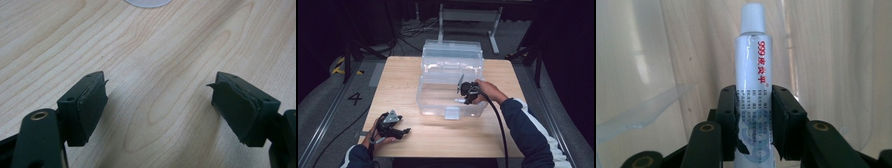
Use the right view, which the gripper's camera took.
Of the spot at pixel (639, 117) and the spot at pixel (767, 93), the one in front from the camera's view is the spot at pixel (767, 93).
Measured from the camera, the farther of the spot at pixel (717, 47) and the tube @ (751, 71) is the spot at pixel (717, 47).
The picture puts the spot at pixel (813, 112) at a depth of 15.9 centimetres.
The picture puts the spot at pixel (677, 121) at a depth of 14.7 centimetres.
